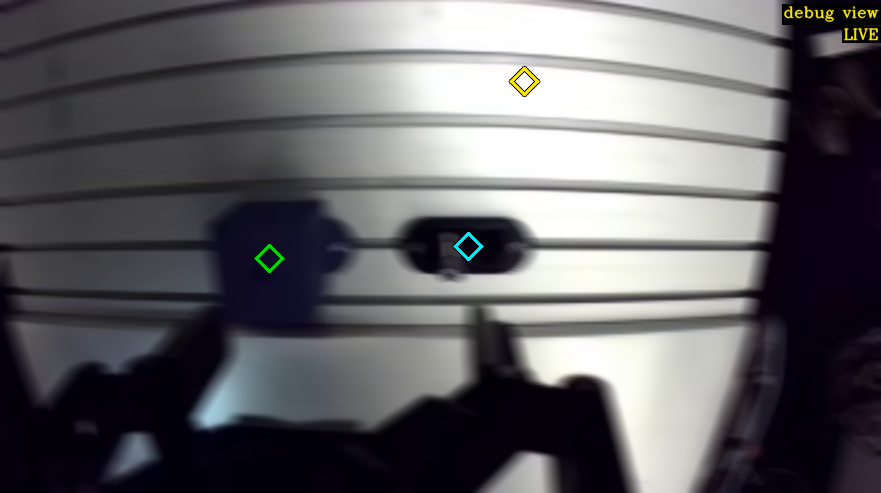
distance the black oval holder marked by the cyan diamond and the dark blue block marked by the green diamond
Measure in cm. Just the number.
14.6

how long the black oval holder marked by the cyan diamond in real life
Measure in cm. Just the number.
10.6

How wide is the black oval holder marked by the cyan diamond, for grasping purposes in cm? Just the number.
4.6

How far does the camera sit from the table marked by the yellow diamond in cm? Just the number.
36.7

